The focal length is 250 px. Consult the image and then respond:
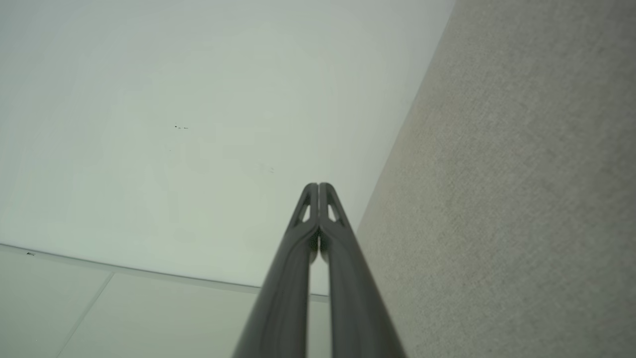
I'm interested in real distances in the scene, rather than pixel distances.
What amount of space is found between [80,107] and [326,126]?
2.029ft

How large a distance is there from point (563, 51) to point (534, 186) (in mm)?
86

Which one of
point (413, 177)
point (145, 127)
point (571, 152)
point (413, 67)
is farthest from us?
point (145, 127)

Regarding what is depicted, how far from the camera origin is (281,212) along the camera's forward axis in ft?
2.655

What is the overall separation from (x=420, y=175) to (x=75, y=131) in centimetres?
83.7

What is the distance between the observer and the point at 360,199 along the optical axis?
759 mm

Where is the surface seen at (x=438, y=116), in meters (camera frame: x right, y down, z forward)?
(0.141, -0.070, 0.281)

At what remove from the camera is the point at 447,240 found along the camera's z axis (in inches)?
8.76

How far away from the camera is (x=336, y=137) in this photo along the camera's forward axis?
2.102 ft

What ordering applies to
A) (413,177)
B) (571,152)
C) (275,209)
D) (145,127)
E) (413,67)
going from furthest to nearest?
(275,209) → (145,127) → (413,67) → (413,177) → (571,152)

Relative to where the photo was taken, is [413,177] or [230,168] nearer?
[413,177]

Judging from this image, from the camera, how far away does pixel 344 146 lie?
2.151ft

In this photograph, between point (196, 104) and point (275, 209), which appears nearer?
point (196, 104)

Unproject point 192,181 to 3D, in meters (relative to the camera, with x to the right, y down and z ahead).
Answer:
(-0.370, 0.013, 0.717)

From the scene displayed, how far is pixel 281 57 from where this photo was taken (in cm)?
53.5

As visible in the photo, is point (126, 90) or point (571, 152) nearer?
point (571, 152)

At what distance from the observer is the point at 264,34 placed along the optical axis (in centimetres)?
51.0

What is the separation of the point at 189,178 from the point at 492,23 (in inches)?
29.37

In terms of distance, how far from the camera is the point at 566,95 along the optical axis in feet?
0.453

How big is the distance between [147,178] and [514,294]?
84.4 cm

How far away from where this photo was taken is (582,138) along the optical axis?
12.6cm

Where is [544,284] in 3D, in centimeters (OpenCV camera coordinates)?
(13.2, 6.3, 13.5)

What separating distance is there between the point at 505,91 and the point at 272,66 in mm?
475
